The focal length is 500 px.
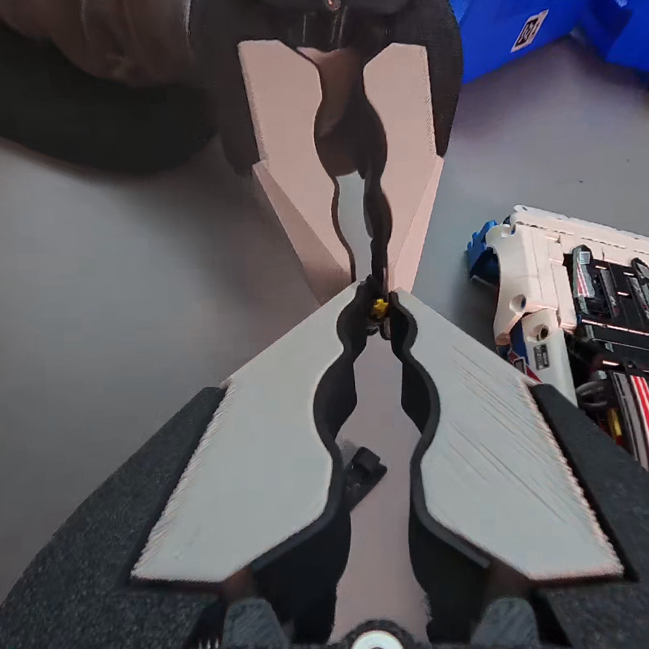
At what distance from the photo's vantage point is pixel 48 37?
0.318 m

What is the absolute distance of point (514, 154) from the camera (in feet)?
1.211

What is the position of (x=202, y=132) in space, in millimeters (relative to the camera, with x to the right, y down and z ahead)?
(-68, -113, 315)

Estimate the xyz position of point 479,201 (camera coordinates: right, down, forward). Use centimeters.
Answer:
(10.9, -8.2, 33.0)

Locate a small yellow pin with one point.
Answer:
(376, 307)

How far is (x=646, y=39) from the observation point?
1.543 feet

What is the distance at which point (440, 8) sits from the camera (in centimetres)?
17.9

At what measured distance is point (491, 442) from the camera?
0.262 ft

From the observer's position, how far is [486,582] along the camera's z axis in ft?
0.208

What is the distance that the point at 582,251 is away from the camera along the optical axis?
0.784 feet

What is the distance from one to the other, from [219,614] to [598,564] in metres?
0.048

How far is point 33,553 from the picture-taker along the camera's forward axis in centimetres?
18.0
